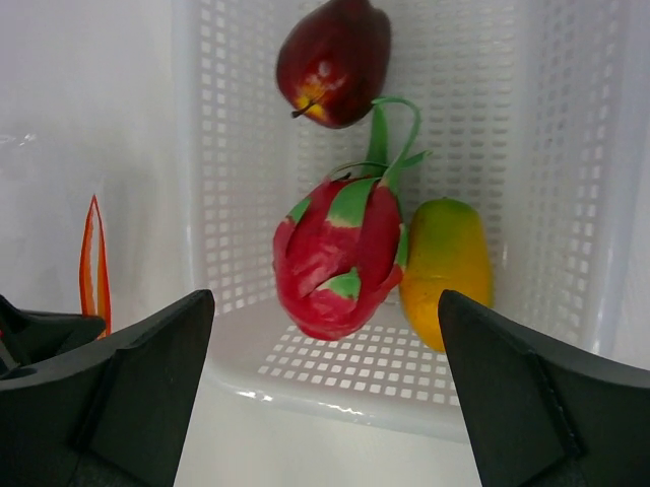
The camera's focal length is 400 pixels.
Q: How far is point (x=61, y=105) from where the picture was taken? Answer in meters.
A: 0.421m.
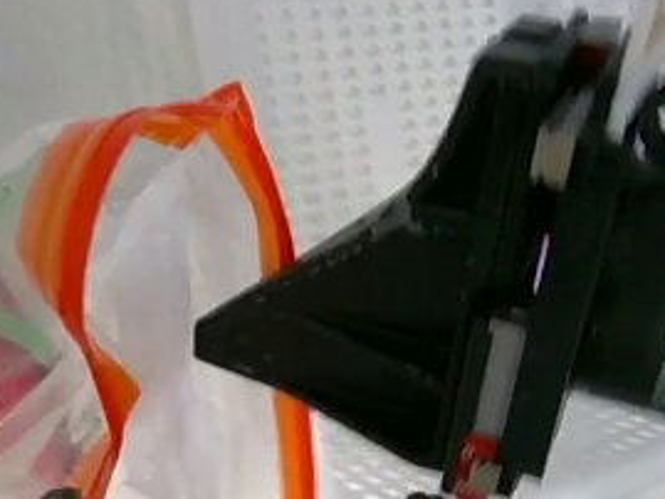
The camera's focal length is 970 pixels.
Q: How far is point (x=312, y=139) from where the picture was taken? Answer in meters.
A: 0.472m.
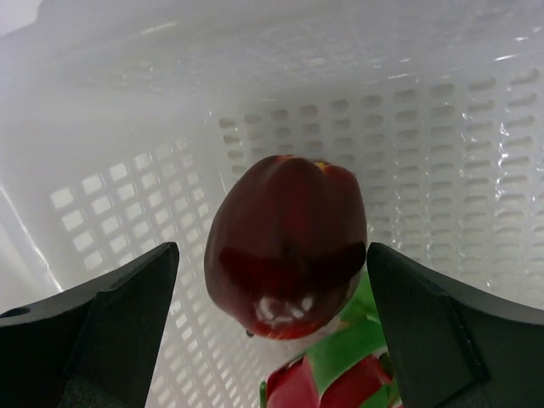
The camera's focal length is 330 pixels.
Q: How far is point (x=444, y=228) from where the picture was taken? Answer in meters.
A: 0.176m.
